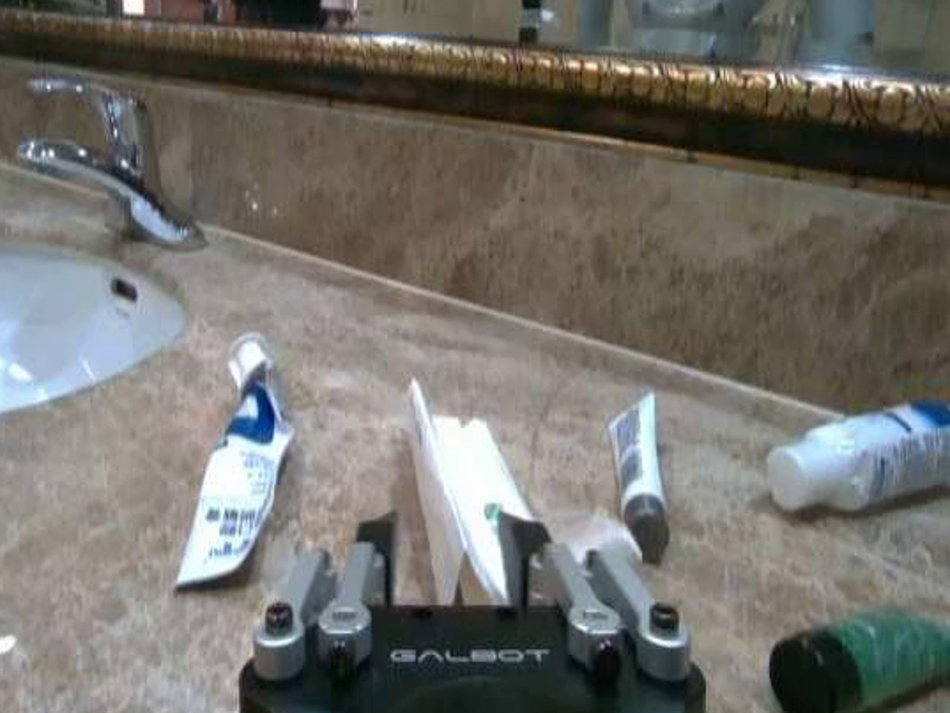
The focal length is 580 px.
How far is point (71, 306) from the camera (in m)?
0.63
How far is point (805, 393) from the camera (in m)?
0.42
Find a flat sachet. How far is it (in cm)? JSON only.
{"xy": [241, 482], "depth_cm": 29.4}
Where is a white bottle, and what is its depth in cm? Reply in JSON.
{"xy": [878, 452], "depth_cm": 31.5}
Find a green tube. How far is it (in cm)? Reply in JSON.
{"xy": [865, 664], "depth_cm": 21.2}
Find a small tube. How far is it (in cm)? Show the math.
Position in the image: (639, 469)
Opposite edges: (617, 480), (661, 475)
Span in the image = sqrt((661 - 617)^2 + (480 - 475)^2) = 44 px
Physical span: about 2.3 cm
Depth = focal length * physical span / span in the image = 580 * 2.3 / 44 = 30.3 cm
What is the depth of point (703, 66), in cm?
42.1
